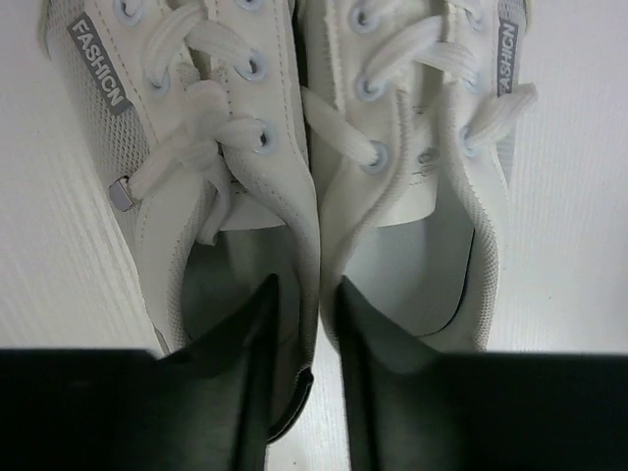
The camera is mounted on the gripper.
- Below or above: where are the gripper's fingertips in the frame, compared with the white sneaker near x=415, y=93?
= below
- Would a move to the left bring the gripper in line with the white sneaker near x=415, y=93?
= no
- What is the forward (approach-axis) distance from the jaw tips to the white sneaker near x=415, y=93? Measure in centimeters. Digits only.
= 3.2
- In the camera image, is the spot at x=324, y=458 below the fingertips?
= yes
